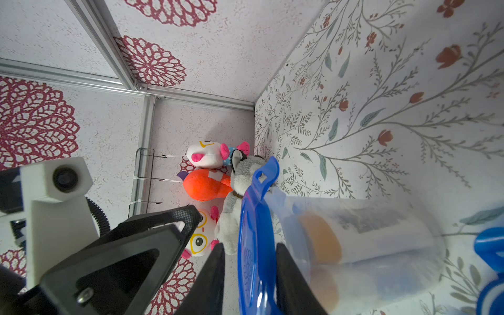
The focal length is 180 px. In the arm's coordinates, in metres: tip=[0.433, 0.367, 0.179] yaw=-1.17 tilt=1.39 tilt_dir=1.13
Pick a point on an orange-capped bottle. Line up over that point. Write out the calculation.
Orange-capped bottle: pixel (368, 231)
Where the gripper would land: (376, 250)
Error right in the picture ≈ -0.003 m
Error up in the picture ≈ 0.011 m
Picture right, in the arm's axes = (cos(yaw), sin(yaw)) = (cos(-1.17), sin(-1.17)) = (0.390, -0.921)
Picture up, in the arm's axes = (-sin(yaw), cos(yaw)) = (0.921, 0.390)
Move = error right · picture right + error up · picture up = -0.003 · (0.390, -0.921) + 0.011 · (0.921, 0.390) = (0.009, 0.007) m
Target = tip + move = (0.433, 0.367) + (0.009, 0.007) = (0.442, 0.374) m
Length of the move = √(0.009² + 0.007²) = 0.011 m
Lined up to begin with (within 0.02 m)? 0.011 < 0.02, so yes
